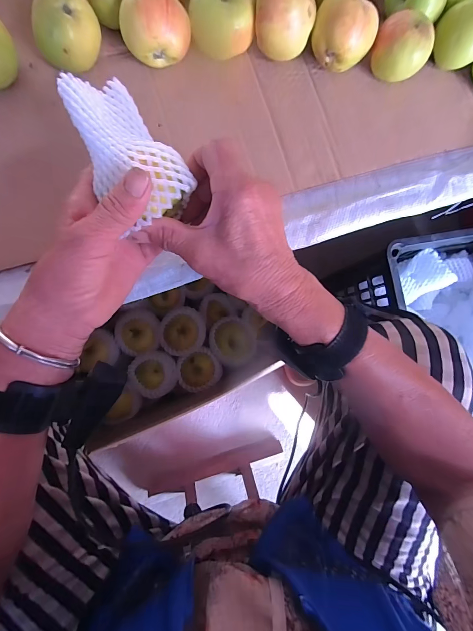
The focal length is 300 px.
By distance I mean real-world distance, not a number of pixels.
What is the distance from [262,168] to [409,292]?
0.36 m

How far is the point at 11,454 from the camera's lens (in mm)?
218

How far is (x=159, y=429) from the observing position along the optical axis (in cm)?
70.4

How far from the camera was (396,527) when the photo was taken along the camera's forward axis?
29.9 centimetres

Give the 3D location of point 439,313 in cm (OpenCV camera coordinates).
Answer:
(37.9, -0.4, 56.4)

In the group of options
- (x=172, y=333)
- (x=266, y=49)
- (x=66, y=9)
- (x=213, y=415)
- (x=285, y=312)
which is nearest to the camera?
(x=285, y=312)

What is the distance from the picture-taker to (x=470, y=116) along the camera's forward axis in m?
0.38

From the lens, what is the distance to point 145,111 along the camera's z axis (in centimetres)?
32.5

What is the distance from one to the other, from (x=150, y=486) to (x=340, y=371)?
0.62 metres

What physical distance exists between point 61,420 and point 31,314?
0.321ft

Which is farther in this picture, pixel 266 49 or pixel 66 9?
pixel 266 49

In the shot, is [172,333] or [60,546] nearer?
[60,546]

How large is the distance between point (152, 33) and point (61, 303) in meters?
0.28

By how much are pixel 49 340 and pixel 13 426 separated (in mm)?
64

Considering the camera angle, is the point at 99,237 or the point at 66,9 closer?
the point at 99,237

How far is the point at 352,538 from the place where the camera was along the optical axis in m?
0.32

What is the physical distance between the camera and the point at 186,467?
0.69m

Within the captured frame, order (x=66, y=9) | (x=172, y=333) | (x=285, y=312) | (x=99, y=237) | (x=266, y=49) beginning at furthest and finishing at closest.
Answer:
1. (x=172, y=333)
2. (x=266, y=49)
3. (x=66, y=9)
4. (x=285, y=312)
5. (x=99, y=237)

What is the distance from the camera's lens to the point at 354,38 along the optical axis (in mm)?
301

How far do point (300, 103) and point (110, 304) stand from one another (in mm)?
306

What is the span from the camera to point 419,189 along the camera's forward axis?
1.115ft

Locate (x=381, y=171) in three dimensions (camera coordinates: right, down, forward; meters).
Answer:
(0.167, -0.166, 0.347)

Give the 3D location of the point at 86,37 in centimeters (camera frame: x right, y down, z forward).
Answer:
(-14.6, -27.1, 29.3)
